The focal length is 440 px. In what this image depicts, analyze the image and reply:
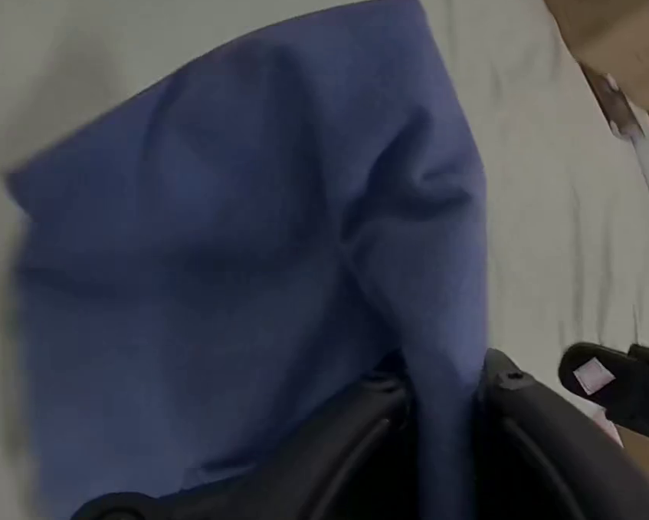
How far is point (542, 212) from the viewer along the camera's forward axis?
17.05 inches

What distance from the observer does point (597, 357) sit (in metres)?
0.23

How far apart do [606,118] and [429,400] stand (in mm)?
822

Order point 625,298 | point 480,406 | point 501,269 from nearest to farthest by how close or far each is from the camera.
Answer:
point 480,406 → point 501,269 → point 625,298

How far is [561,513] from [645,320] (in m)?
0.62

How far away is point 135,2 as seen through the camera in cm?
25.2

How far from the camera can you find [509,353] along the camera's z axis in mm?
340

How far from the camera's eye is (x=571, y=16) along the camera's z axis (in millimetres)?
681

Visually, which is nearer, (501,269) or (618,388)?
(618,388)

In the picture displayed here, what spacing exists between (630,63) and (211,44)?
2.949 feet

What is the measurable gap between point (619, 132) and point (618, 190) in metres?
0.20

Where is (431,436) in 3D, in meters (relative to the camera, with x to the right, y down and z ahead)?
(0.021, 0.039, 0.090)

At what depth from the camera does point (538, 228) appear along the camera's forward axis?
1.377ft

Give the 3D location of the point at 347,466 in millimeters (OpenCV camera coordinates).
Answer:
(2, 35, 70)

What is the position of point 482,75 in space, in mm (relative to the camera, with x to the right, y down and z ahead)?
(179, -215, 451)

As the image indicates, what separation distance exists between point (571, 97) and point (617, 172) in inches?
6.24

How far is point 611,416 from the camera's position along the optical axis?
216 mm

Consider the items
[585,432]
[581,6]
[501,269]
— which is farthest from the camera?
[581,6]

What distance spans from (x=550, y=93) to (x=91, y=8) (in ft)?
1.95

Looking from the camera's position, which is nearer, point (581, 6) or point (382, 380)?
point (382, 380)

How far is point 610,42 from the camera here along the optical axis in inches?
25.30

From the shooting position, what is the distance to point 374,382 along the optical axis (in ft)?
0.31

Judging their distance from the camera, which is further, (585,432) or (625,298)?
(625,298)
